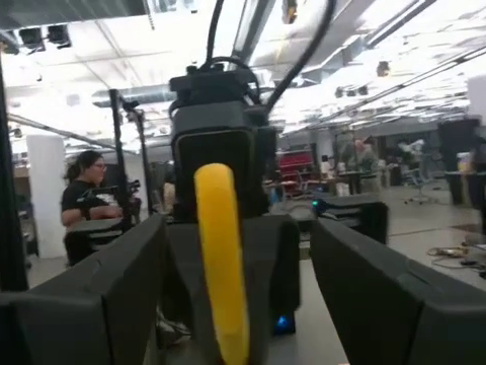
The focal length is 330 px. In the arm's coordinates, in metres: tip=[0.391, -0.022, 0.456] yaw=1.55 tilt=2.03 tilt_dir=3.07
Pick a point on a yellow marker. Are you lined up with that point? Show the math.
Yellow marker: pixel (215, 176)
Spot straight below the gripper: (239, 288)
Offset right in the picture: about -0.005 m
Offset up in the picture: about -0.015 m (measured in the arm's xy plane; from this camera angle, the point appears above the landing spot)
Picture right, in the arm's axes = (cos(yaw), sin(yaw)) = (cos(1.55), sin(1.55)) = (0.021, 1.000)
Picture up, in the arm's axes = (-sin(yaw), cos(yaw)) = (-1.000, 0.021)
Move = offset right * picture right + offset up * picture up = -0.005 * (0.021, 1.000) + (-0.015) * (-1.000, 0.021) = (0.015, -0.005) m
Goal = tip + move = (0.391, -0.022) + (0.015, -0.005) = (0.406, -0.027) m
Distance to move = sqrt(0.015^2 + (-0.005)^2) = 0.016 m
Lined up (within 0.02 m)? 0.016 < 0.02, so yes
